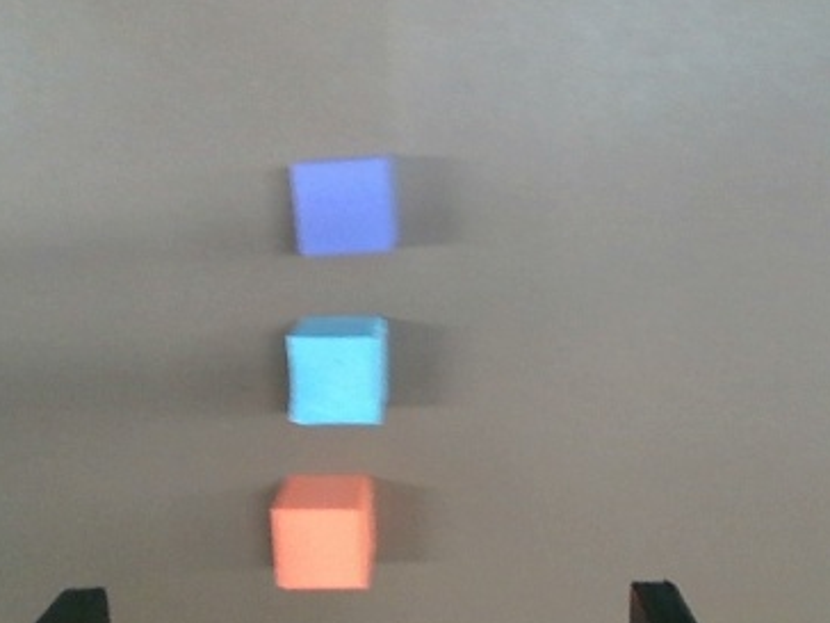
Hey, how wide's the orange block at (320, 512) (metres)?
0.073 metres wide.
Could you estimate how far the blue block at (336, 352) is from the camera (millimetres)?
591 millimetres.
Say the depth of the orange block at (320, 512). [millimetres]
Its depth is about 618 millimetres.
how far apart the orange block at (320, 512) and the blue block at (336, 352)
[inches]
I'd say 4.7 inches.
